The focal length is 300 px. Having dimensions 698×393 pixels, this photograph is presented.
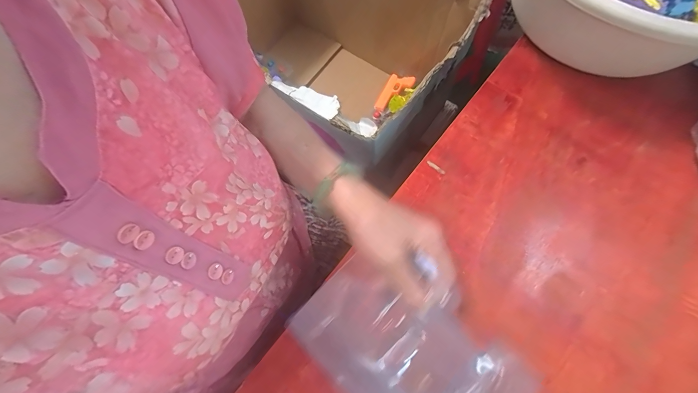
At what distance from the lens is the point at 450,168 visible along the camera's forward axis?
0.350 m

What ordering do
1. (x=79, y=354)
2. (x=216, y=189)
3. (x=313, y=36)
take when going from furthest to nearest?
(x=313, y=36), (x=216, y=189), (x=79, y=354)

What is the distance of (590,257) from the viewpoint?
0.316 m

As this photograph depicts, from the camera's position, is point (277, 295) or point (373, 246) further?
point (277, 295)

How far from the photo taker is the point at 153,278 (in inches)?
8.06

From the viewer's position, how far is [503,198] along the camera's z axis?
1.125ft

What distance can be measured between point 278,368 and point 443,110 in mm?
744

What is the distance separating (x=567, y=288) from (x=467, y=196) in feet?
0.438

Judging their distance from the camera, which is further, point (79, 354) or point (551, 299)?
point (551, 299)

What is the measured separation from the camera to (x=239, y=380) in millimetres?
376

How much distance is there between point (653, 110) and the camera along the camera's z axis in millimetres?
377

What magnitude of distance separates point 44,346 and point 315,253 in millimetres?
325

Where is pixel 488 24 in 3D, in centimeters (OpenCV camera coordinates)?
(46.9, -58.0, 101.6)

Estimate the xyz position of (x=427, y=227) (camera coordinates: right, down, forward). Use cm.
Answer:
(6.6, 2.6, 25.6)

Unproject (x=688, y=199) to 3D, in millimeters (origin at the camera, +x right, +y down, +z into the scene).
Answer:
(379, 3, 337)

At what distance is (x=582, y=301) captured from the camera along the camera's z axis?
0.994 feet

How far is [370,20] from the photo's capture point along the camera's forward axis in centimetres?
71.1

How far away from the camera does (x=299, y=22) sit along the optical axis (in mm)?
845

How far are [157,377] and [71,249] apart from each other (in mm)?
124

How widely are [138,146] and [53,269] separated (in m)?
0.078

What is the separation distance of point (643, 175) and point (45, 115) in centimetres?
52.0

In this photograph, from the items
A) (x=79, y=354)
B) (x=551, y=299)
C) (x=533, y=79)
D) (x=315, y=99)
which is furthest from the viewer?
(x=315, y=99)

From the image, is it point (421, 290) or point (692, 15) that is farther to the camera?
point (692, 15)
